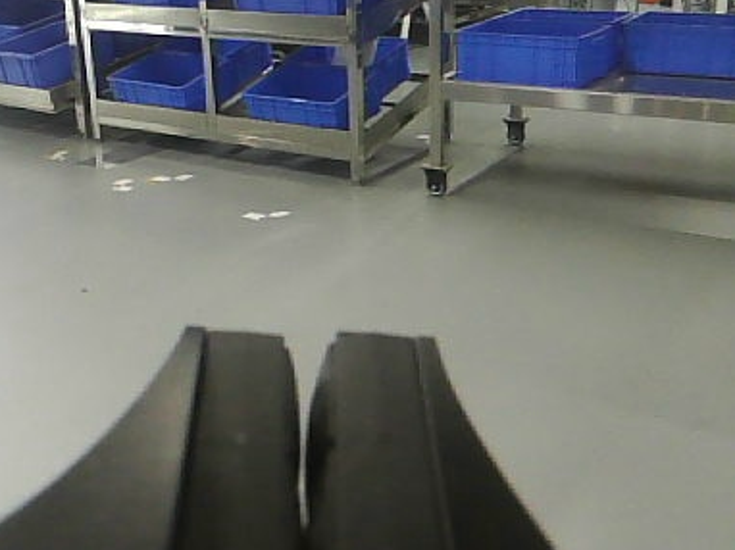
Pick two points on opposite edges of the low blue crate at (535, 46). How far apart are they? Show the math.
True size ≈ 49.0 cm
Edges: (458, 43), (621, 51)
Size in pixels = √((621 − 458)² + (51 − 43)²) = 163 px
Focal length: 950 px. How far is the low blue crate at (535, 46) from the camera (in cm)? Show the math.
Depth = focal length × true size / size in pixels = 950 × 49.0 / 163 = 285.6 cm
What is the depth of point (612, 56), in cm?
286.1
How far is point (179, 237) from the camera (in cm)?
268.9
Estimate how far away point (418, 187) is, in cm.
299.2
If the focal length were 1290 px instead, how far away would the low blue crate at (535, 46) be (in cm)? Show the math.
Depth = focal length × true size / size in pixels = 1290 × 49.0 / 163 = 387.8 cm
